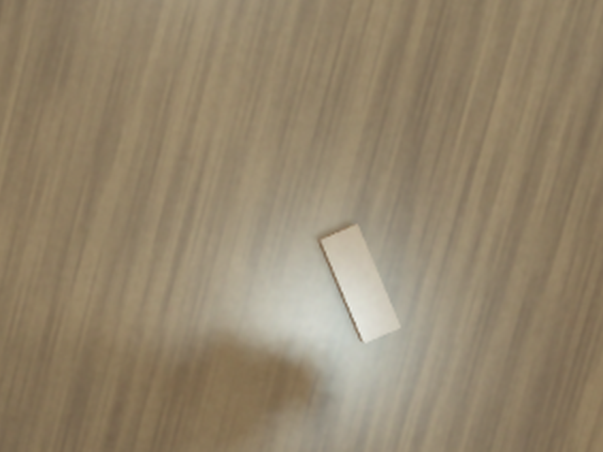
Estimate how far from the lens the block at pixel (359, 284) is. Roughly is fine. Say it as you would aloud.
Thirty-five centimetres.
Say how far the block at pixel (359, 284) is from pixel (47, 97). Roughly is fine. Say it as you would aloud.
Fifteen centimetres.
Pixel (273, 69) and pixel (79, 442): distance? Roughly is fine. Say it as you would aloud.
Eighteen centimetres.
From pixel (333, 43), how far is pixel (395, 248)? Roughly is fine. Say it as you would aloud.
Nine centimetres.
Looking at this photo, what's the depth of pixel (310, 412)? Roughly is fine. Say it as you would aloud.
Thirty-six centimetres.
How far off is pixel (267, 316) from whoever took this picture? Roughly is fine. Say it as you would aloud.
Thirty-six centimetres.
